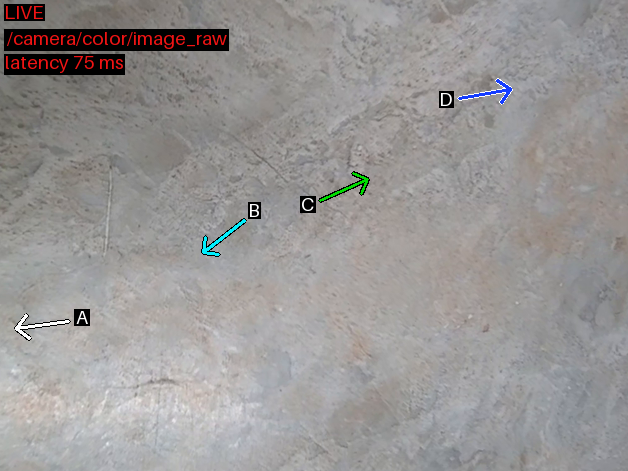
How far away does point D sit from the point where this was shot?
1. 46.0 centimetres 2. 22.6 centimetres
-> 2
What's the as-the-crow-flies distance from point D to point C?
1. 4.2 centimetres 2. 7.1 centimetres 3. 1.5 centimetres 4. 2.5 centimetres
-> 2
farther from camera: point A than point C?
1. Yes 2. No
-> 2
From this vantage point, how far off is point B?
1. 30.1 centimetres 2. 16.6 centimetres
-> 2
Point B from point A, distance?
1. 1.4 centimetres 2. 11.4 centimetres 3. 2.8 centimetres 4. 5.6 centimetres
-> 4
